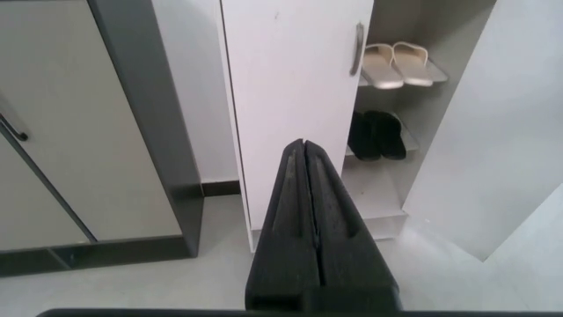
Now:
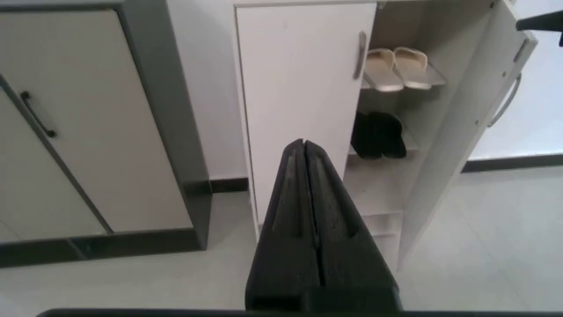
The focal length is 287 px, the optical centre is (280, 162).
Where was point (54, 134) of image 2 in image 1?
[25, 137]
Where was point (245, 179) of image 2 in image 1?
[237, 181]
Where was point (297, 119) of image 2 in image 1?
[291, 118]
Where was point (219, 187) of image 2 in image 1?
[211, 190]
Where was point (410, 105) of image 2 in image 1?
[410, 103]
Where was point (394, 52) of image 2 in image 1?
[393, 47]
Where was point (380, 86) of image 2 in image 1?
[379, 83]
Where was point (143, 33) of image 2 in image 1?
[121, 26]
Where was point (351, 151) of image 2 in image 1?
[348, 152]
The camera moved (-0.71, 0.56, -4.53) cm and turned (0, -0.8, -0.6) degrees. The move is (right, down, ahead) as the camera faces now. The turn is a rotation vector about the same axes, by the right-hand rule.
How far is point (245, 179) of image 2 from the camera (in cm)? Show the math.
Same point in image 1: (237, 181)
Lens distortion: small
With the camera's turn undone = (237, 181) rotated by (0, 0.8, 0.6) degrees = (241, 181)
Disparity in x = 241 - 245 = -4 px, too small to triangulate
Estimated depth ~ 116.7 cm
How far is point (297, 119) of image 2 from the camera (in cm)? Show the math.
Same point in image 1: (291, 118)
Lens distortion: small
With the camera's turn undone = (291, 118) rotated by (0, 0.8, 0.6) degrees = (295, 118)
Disparity in x = 295 - 297 = -2 px, too small to triangulate
Estimated depth ~ 66.4 cm
